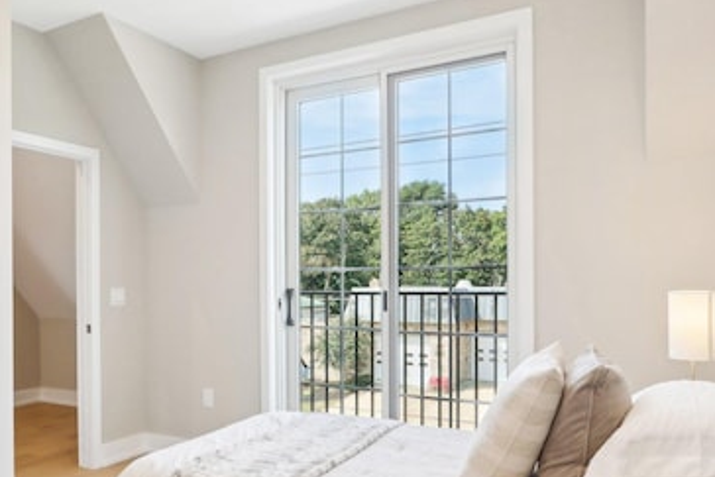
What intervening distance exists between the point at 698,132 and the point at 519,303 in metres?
1.10

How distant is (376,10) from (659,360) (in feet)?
7.75

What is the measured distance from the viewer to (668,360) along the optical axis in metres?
3.03

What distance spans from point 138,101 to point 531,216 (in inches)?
95.4

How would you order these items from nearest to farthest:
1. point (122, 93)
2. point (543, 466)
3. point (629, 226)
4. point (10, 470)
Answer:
point (543, 466), point (10, 470), point (629, 226), point (122, 93)

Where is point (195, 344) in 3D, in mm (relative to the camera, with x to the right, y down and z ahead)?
(-1130, 738, 4176)

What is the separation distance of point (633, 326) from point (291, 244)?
2.04 metres

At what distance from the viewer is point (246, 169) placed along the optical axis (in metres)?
4.09

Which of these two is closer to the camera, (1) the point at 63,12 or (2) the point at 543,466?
(2) the point at 543,466

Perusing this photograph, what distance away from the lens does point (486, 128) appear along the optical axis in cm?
357

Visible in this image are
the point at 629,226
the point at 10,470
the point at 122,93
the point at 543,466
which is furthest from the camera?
the point at 122,93

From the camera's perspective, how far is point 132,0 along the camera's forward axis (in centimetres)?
339

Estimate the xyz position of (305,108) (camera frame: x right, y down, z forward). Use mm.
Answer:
(-355, -842, 4130)

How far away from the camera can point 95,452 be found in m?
3.83

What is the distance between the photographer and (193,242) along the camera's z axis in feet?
13.8

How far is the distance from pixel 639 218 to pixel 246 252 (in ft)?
7.46

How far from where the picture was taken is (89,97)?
154 inches

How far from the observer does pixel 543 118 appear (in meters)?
3.32

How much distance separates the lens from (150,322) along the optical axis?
4346mm

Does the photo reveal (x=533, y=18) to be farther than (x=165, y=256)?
No

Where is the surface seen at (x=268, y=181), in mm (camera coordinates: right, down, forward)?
(-587, -361, 4004)

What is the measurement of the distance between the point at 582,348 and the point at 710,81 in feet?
4.27

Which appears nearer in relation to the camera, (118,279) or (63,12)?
(63,12)
